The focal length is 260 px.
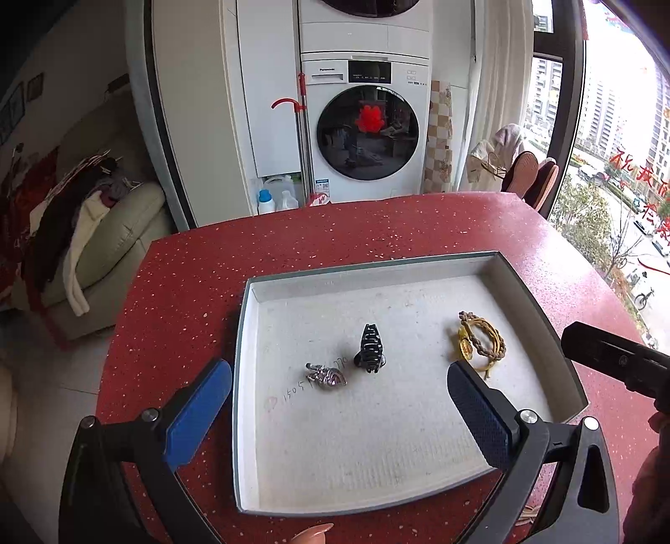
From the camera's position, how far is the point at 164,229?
2.924 ft

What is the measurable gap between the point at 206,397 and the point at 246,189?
3.244 ft

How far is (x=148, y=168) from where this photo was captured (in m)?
0.828

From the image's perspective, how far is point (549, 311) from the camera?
245mm

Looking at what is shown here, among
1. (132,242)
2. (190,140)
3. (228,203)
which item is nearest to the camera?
(132,242)

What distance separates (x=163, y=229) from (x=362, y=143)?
976mm

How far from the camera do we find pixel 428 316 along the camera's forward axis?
24.9 cm

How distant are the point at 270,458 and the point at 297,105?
100.5cm

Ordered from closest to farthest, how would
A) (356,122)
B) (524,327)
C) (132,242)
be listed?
(524,327)
(132,242)
(356,122)

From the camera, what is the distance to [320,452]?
6.48 inches

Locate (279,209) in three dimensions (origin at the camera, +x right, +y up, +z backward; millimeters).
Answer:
(-268, 353, -1133)

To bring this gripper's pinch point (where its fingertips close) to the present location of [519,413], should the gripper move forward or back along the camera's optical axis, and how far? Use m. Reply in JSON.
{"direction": "back", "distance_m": 0.068}

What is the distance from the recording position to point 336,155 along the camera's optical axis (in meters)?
1.122

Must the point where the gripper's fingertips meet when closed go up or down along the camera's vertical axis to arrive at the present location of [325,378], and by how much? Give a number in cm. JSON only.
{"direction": "down", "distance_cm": 4.1}

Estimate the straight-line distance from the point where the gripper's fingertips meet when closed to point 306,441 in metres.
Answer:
0.096

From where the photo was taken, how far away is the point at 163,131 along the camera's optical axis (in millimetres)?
662

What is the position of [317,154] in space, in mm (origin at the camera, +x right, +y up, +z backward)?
(-95, 621, -1106)

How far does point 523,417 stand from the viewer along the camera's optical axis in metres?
0.061

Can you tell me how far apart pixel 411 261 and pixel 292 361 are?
15.6 centimetres

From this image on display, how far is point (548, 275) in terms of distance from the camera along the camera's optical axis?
0.946 feet

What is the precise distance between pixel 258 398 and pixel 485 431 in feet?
0.586

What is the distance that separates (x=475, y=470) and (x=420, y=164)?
4.525 feet

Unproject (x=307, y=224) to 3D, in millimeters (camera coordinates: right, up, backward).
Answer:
(-45, 92, -377)

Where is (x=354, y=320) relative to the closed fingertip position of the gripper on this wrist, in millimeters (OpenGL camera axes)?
(16, 1, -120)

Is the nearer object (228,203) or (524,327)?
(524,327)

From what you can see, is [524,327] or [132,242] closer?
[524,327]

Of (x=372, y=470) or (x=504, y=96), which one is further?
(x=504, y=96)
